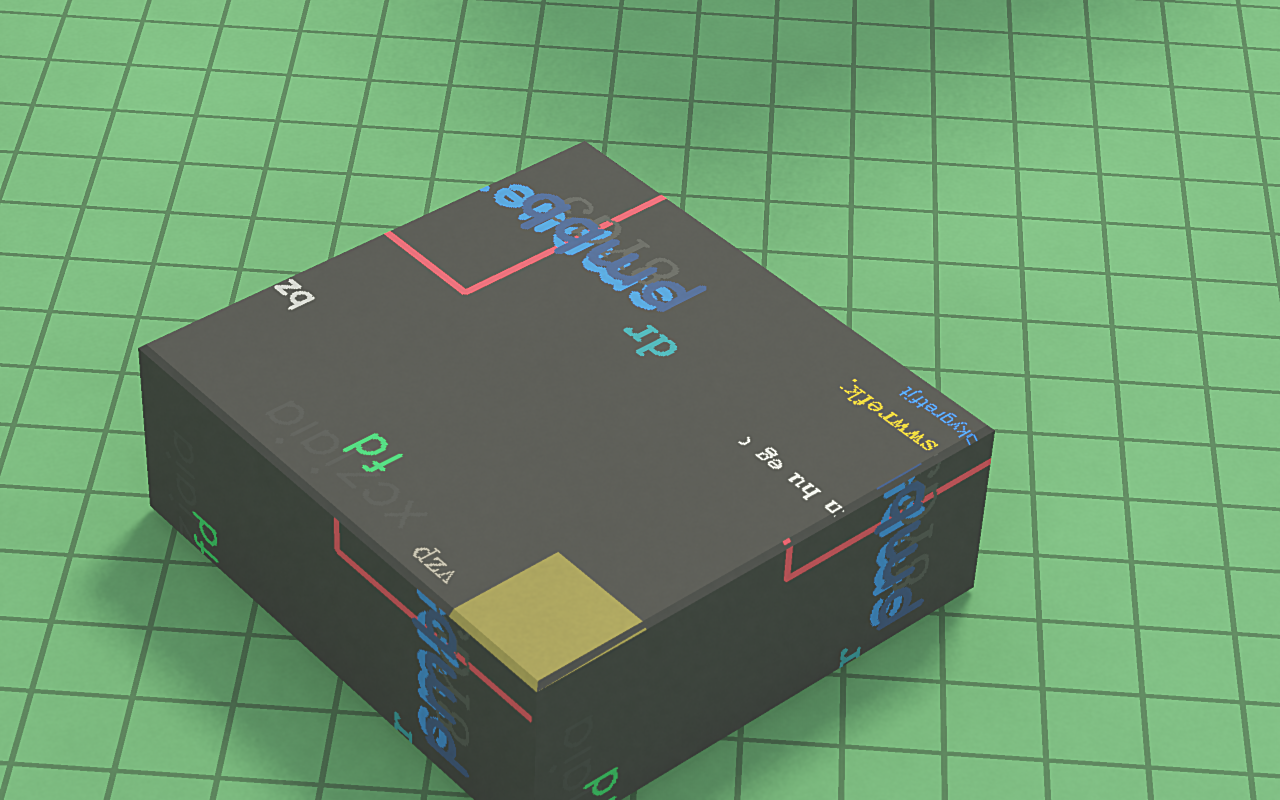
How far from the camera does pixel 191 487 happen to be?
45.1cm

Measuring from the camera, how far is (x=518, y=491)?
42.5 centimetres

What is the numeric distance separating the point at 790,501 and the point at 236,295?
0.12 metres

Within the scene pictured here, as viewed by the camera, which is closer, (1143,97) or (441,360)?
(441,360)

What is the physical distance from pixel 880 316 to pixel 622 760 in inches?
4.34

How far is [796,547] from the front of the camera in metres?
0.42

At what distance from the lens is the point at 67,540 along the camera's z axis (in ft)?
1.51

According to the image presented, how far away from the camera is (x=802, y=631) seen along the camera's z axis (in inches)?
17.03

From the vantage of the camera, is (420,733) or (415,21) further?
(415,21)

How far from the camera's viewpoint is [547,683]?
399 millimetres

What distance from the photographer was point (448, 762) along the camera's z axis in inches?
16.70

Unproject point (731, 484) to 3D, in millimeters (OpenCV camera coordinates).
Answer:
(12, 11, 428)

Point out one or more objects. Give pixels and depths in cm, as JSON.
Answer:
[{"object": "box", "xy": [563, 479], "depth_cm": 42.7}]

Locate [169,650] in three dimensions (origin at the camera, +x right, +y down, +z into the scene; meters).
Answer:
(-0.063, 0.033, 0.443)

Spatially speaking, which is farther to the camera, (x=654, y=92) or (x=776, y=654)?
(x=654, y=92)

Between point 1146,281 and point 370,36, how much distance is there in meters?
0.14

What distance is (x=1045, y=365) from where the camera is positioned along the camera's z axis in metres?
0.50

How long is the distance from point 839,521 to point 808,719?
0.097ft
